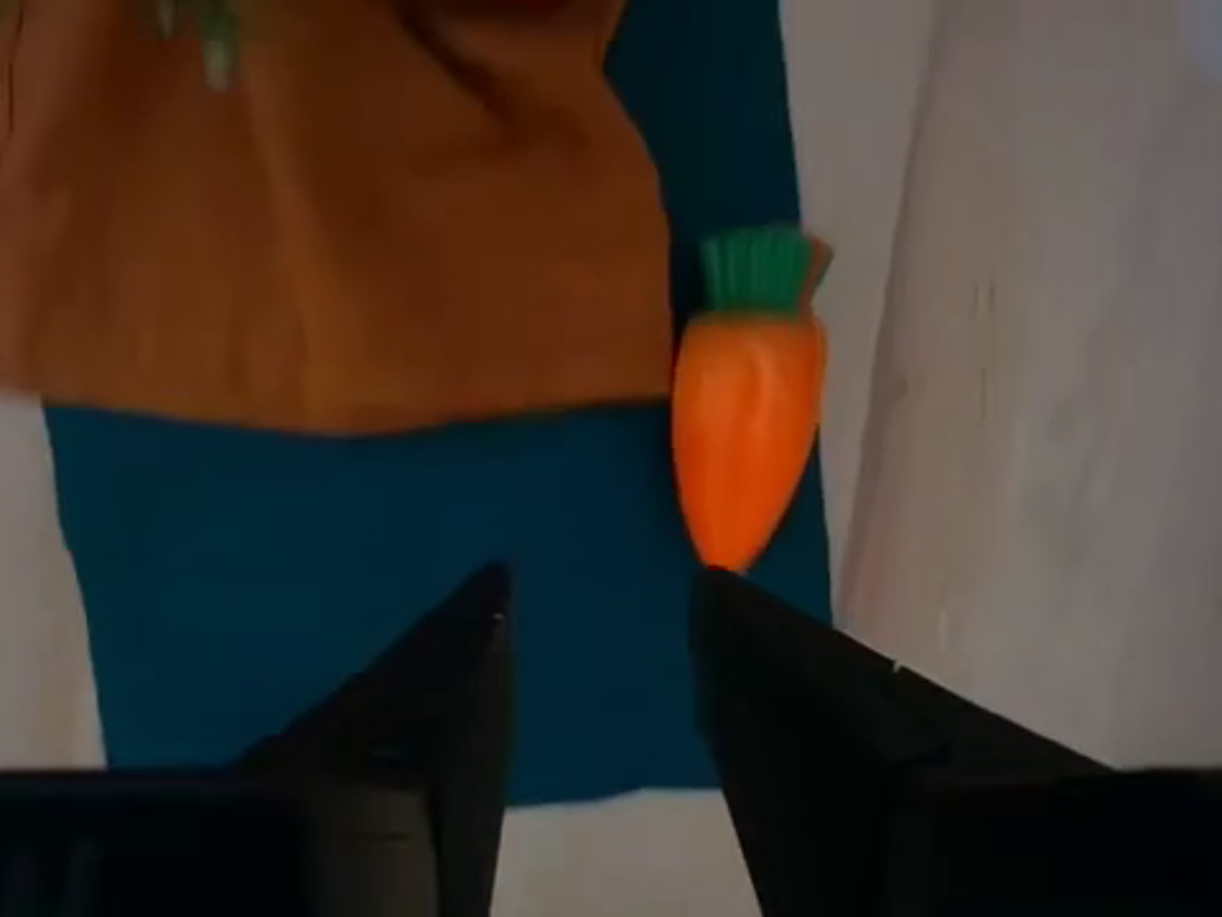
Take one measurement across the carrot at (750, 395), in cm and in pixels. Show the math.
Real span ≈ 4.0 cm
Edges: (675, 386), (822, 405)
Apparent span = √((822 - 675)² + (405 - 386)²) = 148 px
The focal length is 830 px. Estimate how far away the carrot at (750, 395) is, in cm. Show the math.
Depth = focal length · real span / apparent span = 830 · 4.0 / 148 = 22.4 cm
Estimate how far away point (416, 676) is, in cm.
7.3
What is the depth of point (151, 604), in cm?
25.0
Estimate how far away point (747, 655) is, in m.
0.084
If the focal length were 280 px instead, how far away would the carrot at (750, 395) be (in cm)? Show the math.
Depth = focal length · real span / apparent span = 280 · 4.0 / 148 = 7.6 cm
